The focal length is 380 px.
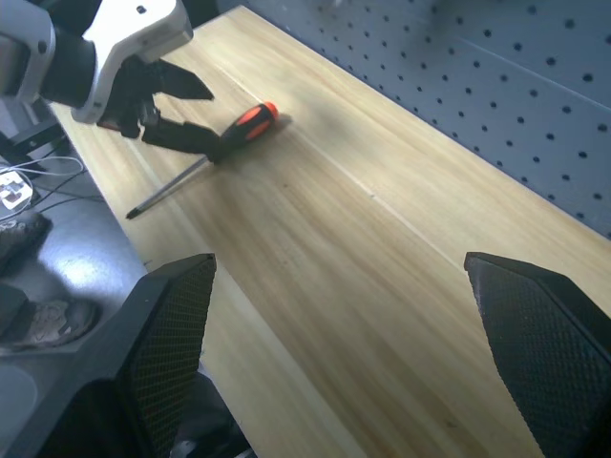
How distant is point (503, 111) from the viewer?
0.958ft

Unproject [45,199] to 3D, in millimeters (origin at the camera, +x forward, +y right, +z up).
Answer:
(1288, -881, 100)

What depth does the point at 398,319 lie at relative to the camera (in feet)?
0.891

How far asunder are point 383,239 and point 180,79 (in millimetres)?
222

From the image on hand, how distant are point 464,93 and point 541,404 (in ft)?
0.972

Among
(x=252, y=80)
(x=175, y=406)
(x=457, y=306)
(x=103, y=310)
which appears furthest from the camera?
(x=103, y=310)

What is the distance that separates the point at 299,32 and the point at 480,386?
43.0 centimetres

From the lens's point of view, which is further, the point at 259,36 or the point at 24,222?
the point at 24,222

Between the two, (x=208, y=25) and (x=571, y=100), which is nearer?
(x=571, y=100)

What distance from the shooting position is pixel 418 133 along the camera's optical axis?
36.4 cm

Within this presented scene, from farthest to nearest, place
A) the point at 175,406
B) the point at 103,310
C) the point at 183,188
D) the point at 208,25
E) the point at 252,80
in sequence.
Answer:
the point at 103,310, the point at 208,25, the point at 252,80, the point at 183,188, the point at 175,406

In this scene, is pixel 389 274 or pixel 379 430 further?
pixel 389 274

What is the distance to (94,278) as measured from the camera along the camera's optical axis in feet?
3.610

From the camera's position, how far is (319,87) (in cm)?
41.9

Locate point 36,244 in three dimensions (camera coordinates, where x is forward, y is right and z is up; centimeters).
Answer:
(118.7, -84.0, -5.1)

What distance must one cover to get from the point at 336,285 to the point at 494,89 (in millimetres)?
194

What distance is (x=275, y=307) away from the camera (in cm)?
28.6

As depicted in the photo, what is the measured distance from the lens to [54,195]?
129.4 centimetres

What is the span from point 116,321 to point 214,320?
0.740 ft

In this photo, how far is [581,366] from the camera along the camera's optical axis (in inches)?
2.46

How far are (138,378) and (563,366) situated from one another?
7.4 centimetres

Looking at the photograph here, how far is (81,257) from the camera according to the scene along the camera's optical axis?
45.11 inches

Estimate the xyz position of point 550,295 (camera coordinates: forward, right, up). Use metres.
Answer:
(0.071, 0.047, -0.013)
